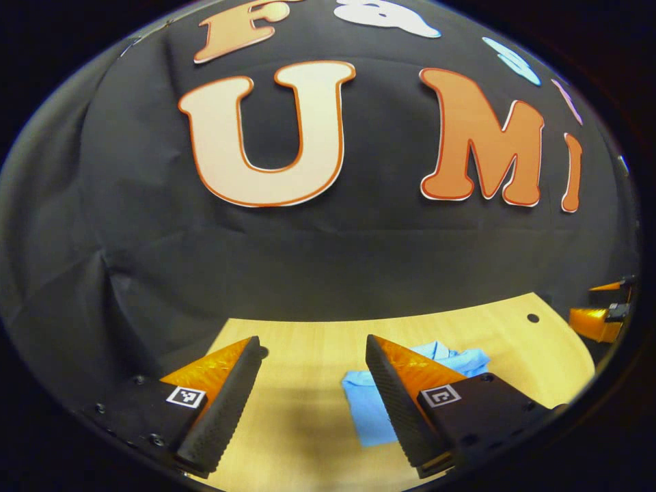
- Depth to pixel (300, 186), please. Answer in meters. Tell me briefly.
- Pixel (300, 186) is at a depth of 0.383 m.
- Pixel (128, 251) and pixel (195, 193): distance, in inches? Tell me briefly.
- From pixel (128, 251) to pixel (195, 193) it is 9.5 in.
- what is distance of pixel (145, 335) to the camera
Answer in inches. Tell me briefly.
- The distance between the lens and pixel (145, 335) is 16.2 in.
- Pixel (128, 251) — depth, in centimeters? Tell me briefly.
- The depth of pixel (128, 251) is 36.4 cm.
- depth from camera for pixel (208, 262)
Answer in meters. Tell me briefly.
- Looking through the camera, pixel (208, 262) is about 0.490 m away.
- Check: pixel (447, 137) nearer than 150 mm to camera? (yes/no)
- No.
